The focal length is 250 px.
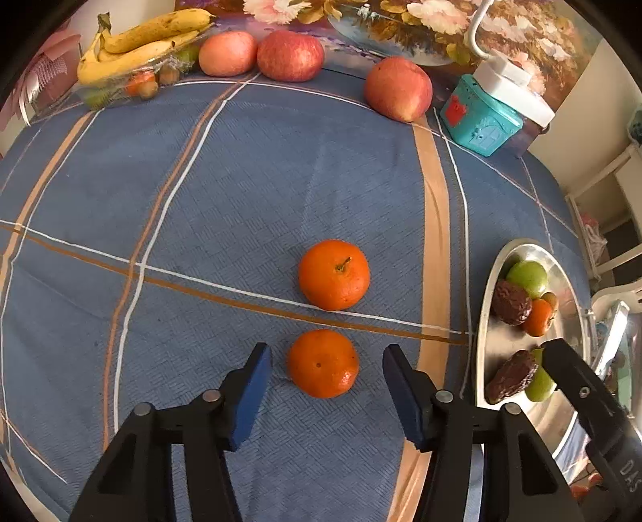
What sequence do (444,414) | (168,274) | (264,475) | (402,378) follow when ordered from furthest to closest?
(168,274)
(264,475)
(402,378)
(444,414)

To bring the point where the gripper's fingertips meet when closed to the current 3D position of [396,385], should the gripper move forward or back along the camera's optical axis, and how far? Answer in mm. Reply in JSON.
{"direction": "back", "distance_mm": 37}

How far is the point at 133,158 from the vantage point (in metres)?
0.14

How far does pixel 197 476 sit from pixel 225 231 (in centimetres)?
13.5

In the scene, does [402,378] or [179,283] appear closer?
[402,378]

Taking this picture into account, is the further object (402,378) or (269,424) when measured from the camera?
(269,424)

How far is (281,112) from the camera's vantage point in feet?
0.60

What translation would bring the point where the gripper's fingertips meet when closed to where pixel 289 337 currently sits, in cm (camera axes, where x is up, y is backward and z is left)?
(0.3, -0.5, 2.0)

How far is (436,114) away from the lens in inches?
9.85

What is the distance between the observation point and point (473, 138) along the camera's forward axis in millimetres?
219

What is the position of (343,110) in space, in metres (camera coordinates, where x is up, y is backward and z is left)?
(0.168, -0.199, -0.018)

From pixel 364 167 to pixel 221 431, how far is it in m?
0.19

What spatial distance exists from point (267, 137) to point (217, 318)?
14.3 cm

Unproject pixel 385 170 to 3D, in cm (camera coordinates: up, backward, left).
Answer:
(9.1, -18.2, -5.0)

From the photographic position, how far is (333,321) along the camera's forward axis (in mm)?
143

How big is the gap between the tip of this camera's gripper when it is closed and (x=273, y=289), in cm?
4.4

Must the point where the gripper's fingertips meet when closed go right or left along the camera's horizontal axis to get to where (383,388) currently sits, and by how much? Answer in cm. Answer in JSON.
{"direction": "right", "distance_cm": 3.6}

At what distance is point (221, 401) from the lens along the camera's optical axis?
2.72 inches

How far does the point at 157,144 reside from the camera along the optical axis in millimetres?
151

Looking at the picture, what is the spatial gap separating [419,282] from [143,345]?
7.25 inches

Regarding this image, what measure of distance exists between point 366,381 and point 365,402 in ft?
0.04

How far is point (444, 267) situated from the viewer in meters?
0.17

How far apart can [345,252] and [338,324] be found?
1.73 inches

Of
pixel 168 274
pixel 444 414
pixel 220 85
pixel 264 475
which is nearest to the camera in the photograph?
pixel 444 414

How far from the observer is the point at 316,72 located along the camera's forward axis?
0.20 m

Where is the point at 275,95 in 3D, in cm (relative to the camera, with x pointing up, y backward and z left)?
(18.4, -18.9, 4.9)

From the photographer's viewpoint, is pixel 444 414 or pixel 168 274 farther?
pixel 168 274
